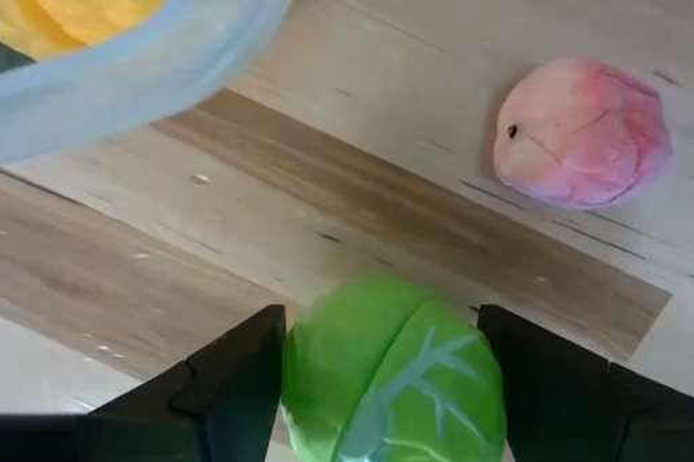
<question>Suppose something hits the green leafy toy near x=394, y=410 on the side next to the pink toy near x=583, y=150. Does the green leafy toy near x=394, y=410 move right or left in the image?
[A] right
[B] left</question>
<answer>B</answer>
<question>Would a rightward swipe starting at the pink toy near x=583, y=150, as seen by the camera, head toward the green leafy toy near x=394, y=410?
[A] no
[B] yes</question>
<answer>A</answer>
